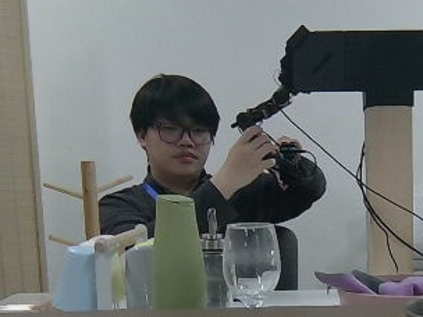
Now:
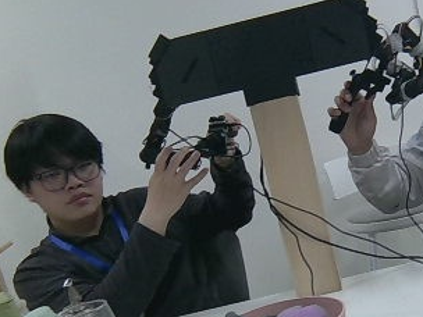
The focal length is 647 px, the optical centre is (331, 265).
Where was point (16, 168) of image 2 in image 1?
[142, 113]
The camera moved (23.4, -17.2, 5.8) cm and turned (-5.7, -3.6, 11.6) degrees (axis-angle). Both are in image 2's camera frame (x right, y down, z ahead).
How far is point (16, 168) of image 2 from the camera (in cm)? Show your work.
Same point in image 1: (142, 113)
Lens distortion: small
Without the rotation = (142, 113) rotated by (5.7, 3.6, -11.6) degrees = (148, 85)
Disparity in x = 148 − 16 = 132 px
Pixels from centre = 148 − 331 = -183 px
Depth = (focal length × move right − pixels from centre × move ahead) / disparity = (647 × 23.4 − (-183) × 5.8) / 132 = (15139.8 − (-1061.4)) / 132 = 16201.2 / 132 = 122.7 cm
